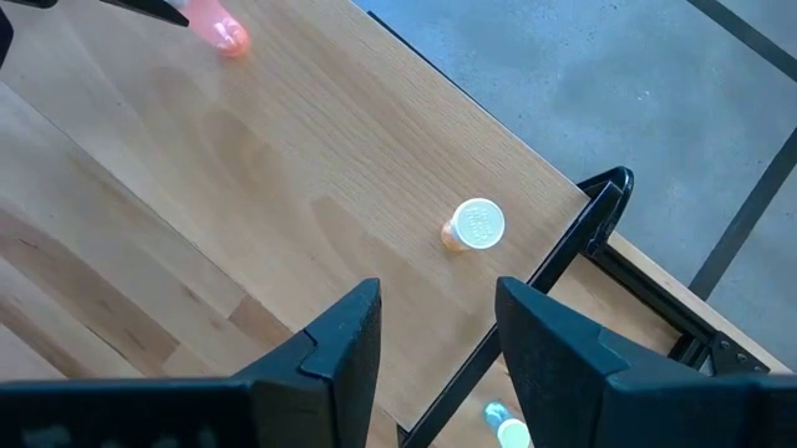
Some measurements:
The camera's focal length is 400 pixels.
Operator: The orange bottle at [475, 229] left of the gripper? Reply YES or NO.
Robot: NO
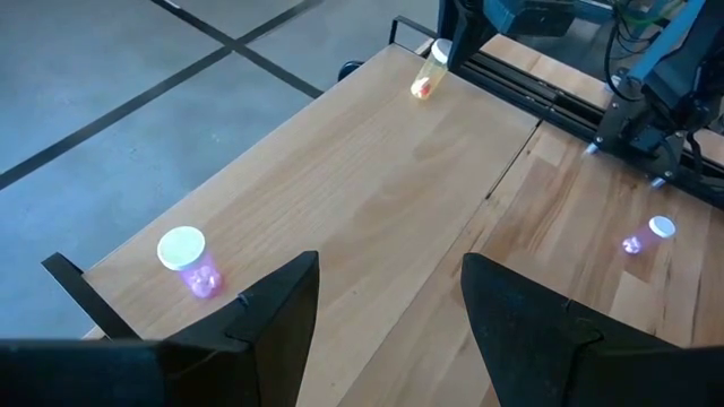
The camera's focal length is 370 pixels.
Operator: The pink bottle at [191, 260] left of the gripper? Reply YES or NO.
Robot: YES
